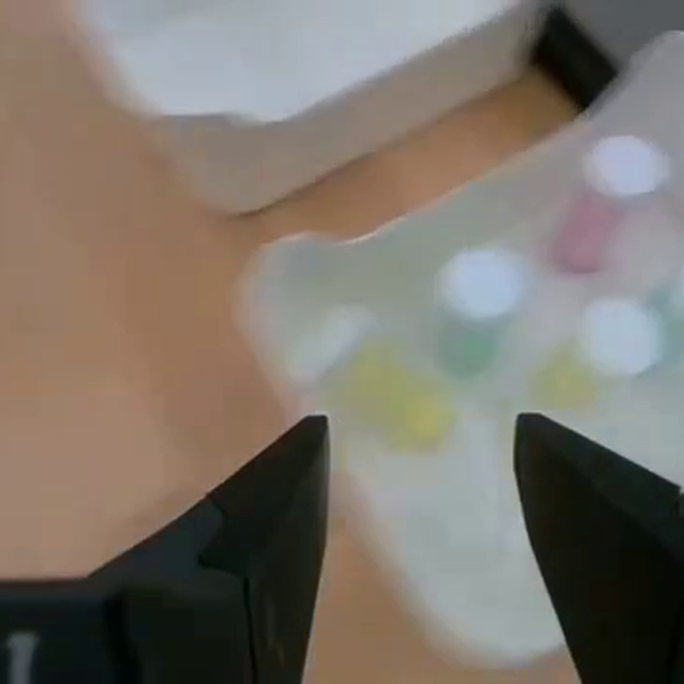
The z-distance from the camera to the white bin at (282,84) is three hundred four millimetres.
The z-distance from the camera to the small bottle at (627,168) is two hundred fourteen millimetres.
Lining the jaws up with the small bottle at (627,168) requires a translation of seventy-eight millimetres right and thirty-eight millimetres up.
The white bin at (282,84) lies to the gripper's left.
